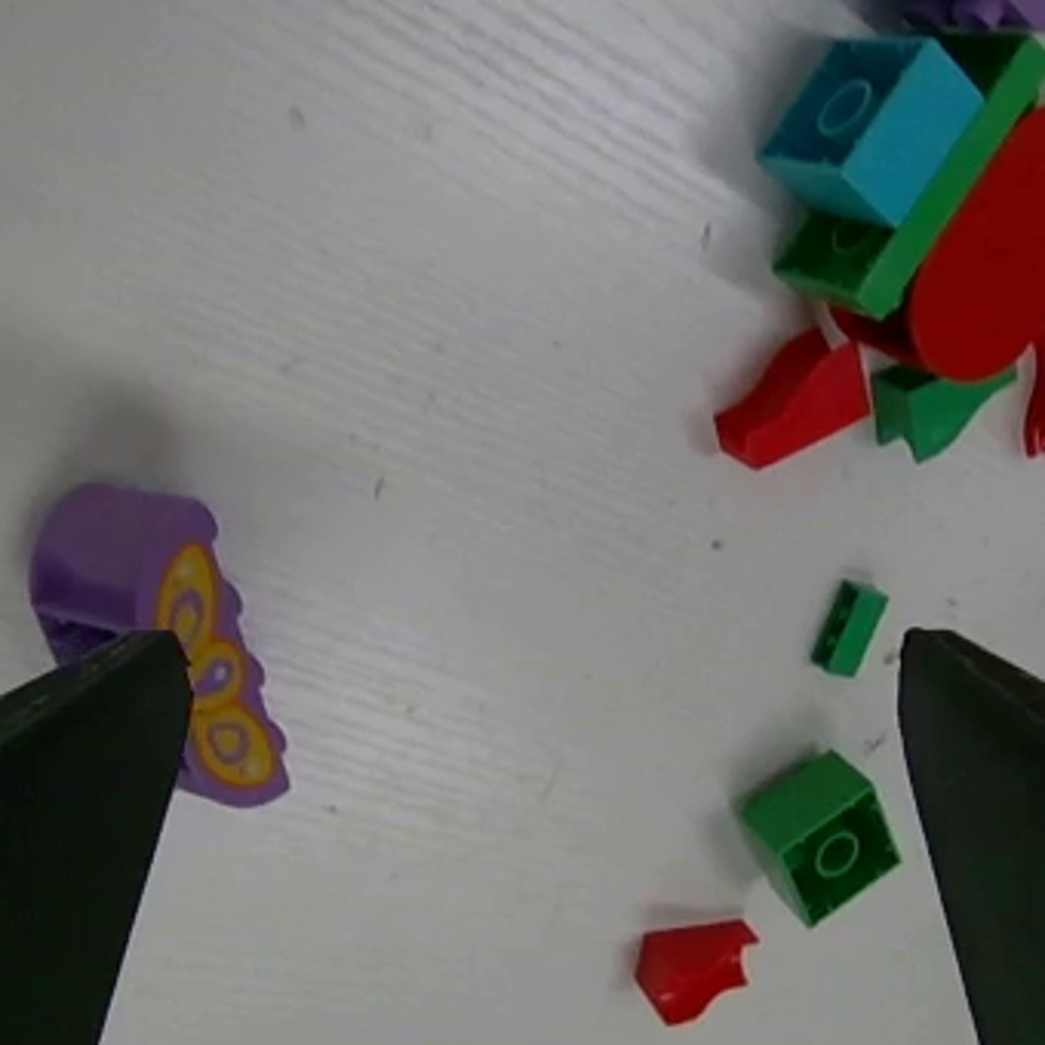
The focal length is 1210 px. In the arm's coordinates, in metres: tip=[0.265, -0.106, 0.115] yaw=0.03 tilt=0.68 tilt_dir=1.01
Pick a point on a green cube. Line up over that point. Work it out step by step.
Green cube: at (812, 822)
Going straight down, the gripper lands at: (331, 446)
Error right in the picture ≈ 0.111 m
Error up in the picture ≈ -0.108 m
Picture right, in the arm's axes = (cos(yaw), sin(yaw)) = (cos(0.03), sin(0.03)) = (1.000, 0.030)
Picture up, in the arm's axes = (-sin(yaw), cos(yaw)) = (-0.030, 1.000)
Move = error right * picture right + error up * picture up = 0.111 * (1.000, 0.030) + (-0.108) * (-0.030, 1.000) = (0.114, -0.105) m
Target = tip + move = (0.265, -0.106) + (0.114, -0.105) = (0.379, -0.211) m
Length of the move = sqrt(0.114^2 + (-0.105)^2) = 0.155 m
Lined up before the move (within 0.02 m)? 0.155 >= 0.02, so no
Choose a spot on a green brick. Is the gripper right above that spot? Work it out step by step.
Green brick: at (923, 413)
Going straight down, the gripper lands at: (331, 446)
Error right in the picture ≈ 0.136 m
Error up in the picture ≈ -0.005 m, after correcting for the viewing angle (in raw pixels, the point is above the landing spot)
Picture right, in the arm's axes = (cos(yaw), sin(yaw)) = (cos(0.03), sin(0.03)) = (1.000, 0.030)
Picture up, in the arm's axes = (-sin(yaw), cos(yaw)) = (-0.030, 1.000)
Move = error right * picture right + error up * picture up = 0.136 * (1.000, 0.030) + (-0.005) * (-0.030, 1.000) = (0.136, -0.001) m
Target = tip + move = (0.265, -0.106) + (0.136, -0.001) = (0.401, -0.107) m
Length of the move = sqrt(0.136^2 + (-0.001)^2) = 0.136 m
Lined up (within 0.02 m)? 0.136 >= 0.02, so no
